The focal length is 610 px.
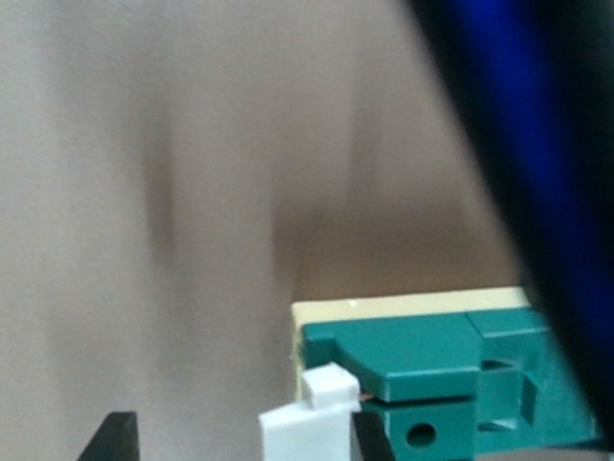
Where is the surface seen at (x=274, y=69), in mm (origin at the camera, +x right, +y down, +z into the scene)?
(-10, -48, 179)

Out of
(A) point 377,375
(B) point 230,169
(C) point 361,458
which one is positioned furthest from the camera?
(B) point 230,169

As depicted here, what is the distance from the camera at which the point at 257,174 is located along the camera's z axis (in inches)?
7.38

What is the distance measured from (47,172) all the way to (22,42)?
0.124 ft

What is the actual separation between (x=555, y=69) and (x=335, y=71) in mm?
66

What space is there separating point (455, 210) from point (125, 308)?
112mm

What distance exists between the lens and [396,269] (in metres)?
0.203

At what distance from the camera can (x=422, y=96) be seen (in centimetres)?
18.7

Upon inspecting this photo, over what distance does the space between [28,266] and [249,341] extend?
7.5 cm

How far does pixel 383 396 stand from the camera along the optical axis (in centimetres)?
16.3

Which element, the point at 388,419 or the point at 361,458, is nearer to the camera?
the point at 361,458

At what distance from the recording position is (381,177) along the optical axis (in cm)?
19.3

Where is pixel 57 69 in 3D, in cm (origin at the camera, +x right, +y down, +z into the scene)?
(-7.2, -4.7, 17.1)

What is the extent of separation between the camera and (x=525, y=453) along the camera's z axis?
0.232 metres

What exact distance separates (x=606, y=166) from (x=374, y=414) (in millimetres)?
110

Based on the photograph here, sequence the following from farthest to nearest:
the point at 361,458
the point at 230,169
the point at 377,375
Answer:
the point at 230,169, the point at 377,375, the point at 361,458

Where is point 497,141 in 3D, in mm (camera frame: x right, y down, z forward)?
(60, -28, 192)

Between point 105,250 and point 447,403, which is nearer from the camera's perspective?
point 447,403

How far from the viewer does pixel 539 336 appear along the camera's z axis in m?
0.183

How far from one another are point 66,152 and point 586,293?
0.555 ft

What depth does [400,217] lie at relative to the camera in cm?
19.8

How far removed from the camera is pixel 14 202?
180 millimetres

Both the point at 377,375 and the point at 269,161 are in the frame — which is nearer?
the point at 377,375
